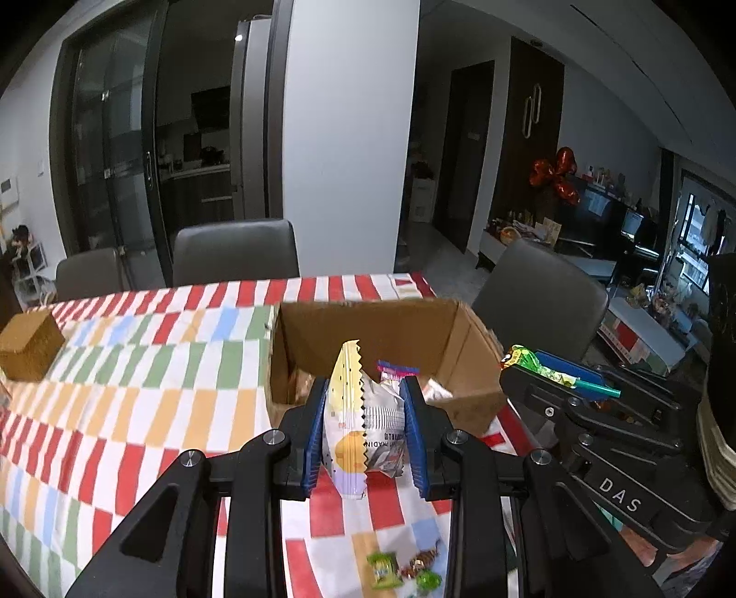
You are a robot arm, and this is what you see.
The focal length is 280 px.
Camera-to-spot at (422, 264) range? Report lengths in centimeters. Leave out the unit.
248.0

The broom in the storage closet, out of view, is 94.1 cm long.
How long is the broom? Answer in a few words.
94.1 cm

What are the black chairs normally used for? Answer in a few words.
Sitting on

In this picture, how far from the camera is the crinkly white-and-yellow snack packet near (364, 423)? Report lengths in centimeters. Leave out the unit.
9.1

Give me the range from the camera to the open brown cardboard box near (456, 331). Report lengths in centimeters. Leave out the unit.
36.2

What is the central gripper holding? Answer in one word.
Packet

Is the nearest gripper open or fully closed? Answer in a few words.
Partly open, gripping something

